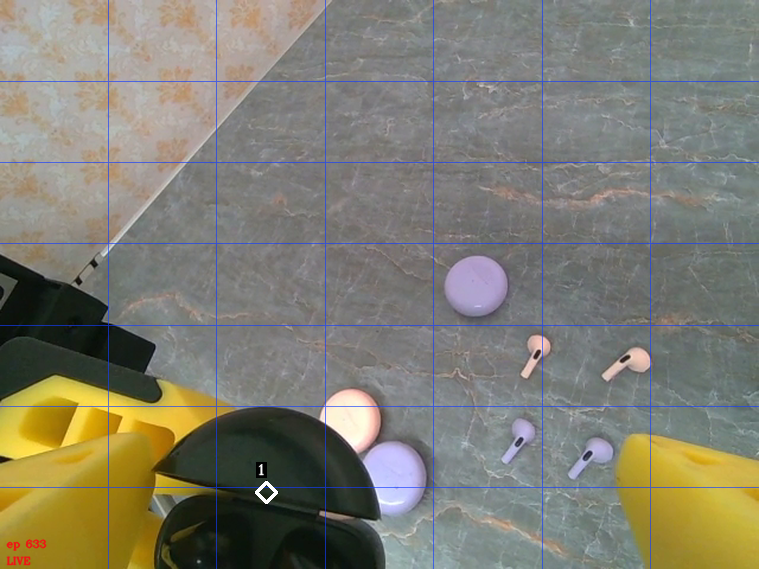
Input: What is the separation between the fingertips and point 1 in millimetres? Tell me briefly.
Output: Around 24 millimetres to point 1.
